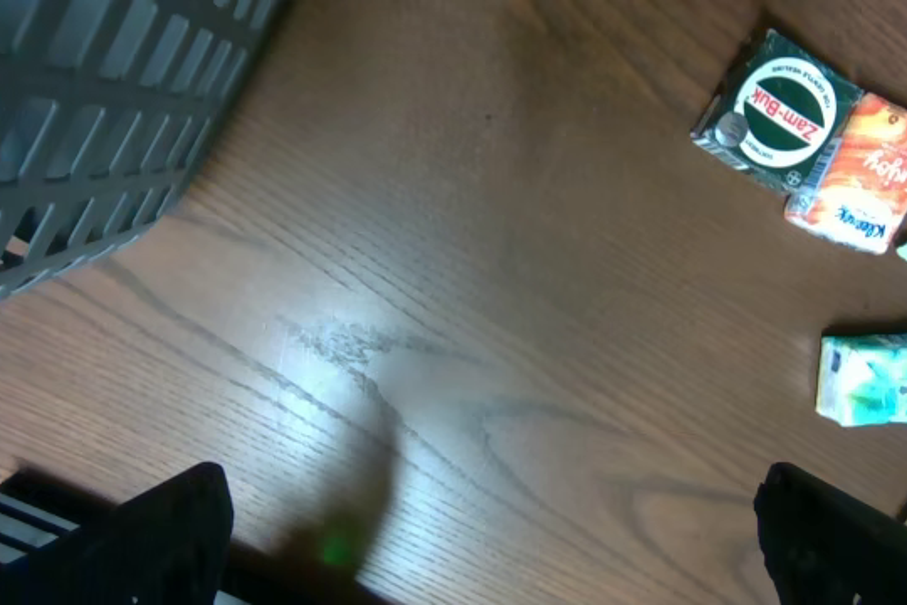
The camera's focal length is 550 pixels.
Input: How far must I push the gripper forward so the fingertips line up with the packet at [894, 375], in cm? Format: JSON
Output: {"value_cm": 19.7}
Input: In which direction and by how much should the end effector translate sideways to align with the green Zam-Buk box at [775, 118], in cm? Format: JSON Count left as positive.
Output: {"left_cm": -15.2}
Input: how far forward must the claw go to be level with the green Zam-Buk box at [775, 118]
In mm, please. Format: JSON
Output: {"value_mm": 233}
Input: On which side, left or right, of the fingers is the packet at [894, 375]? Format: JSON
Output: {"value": "right"}
